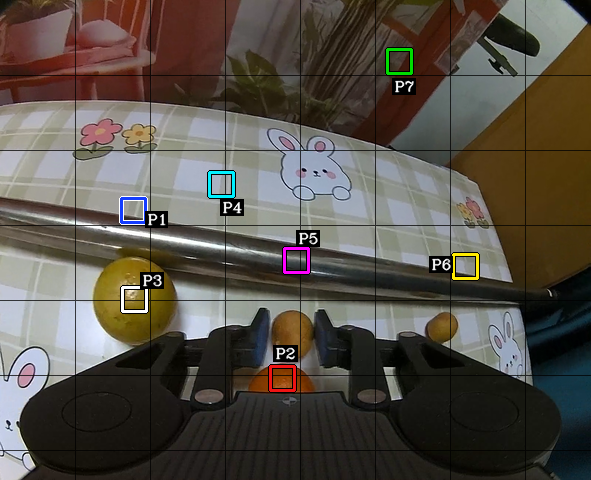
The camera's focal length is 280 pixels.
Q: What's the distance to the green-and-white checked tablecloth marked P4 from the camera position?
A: 19.8 cm
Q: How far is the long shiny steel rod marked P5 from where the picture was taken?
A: 16.4 cm
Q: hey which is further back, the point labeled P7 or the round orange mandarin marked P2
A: the point labeled P7
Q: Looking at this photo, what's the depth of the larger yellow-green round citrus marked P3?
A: 11.0 cm
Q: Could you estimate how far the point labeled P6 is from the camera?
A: 26.2 cm
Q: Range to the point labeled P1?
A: 16.4 cm
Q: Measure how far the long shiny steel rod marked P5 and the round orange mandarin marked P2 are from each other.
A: 6.8 cm
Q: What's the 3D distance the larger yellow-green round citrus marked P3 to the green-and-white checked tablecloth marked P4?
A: 11.4 cm
